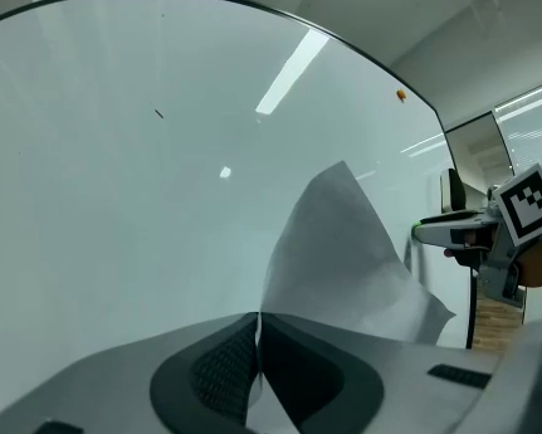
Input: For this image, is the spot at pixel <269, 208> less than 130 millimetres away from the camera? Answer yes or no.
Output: No.
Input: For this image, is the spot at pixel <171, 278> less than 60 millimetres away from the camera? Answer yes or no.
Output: No.
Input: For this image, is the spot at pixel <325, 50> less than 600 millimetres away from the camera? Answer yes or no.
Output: Yes.
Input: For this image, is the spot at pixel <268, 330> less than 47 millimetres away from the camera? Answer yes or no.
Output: No.
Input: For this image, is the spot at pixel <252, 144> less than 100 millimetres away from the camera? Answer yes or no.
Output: No.
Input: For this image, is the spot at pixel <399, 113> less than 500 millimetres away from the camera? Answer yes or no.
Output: Yes.
